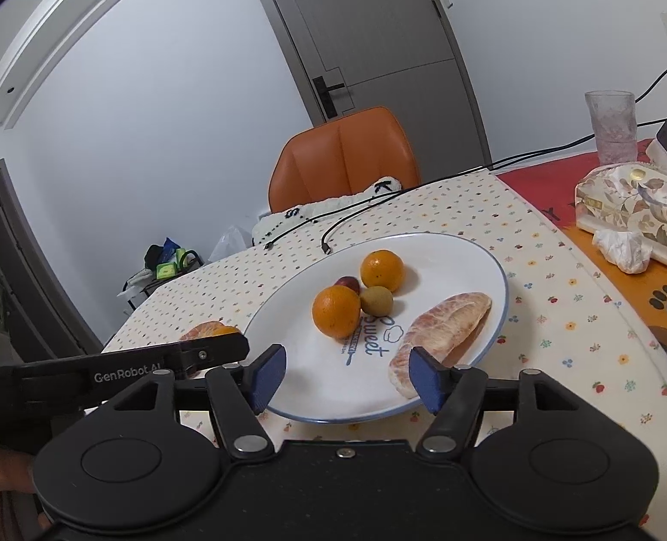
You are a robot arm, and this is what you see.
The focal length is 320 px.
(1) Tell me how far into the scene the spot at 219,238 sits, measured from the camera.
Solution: Roughly 76.3 in.
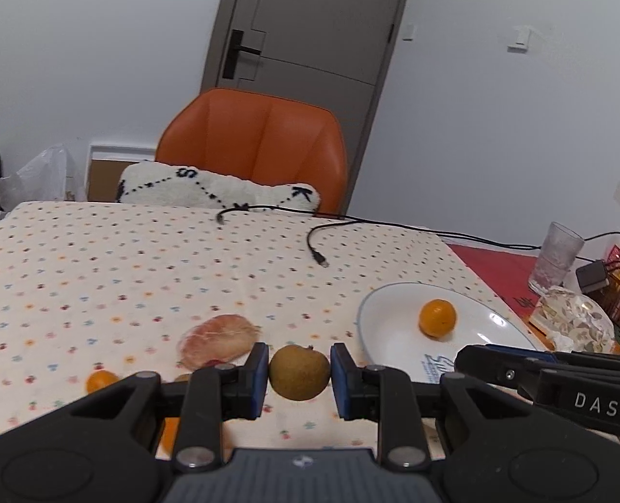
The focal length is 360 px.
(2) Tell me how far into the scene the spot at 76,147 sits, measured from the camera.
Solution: Roughly 54.8 in.
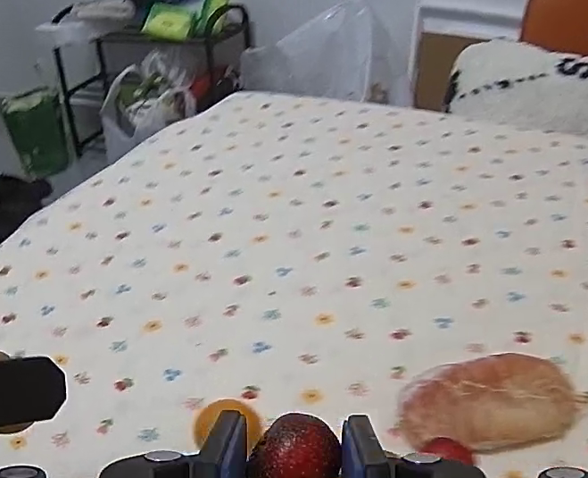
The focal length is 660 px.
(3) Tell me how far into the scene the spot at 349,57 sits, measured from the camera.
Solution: Roughly 61.8 in.
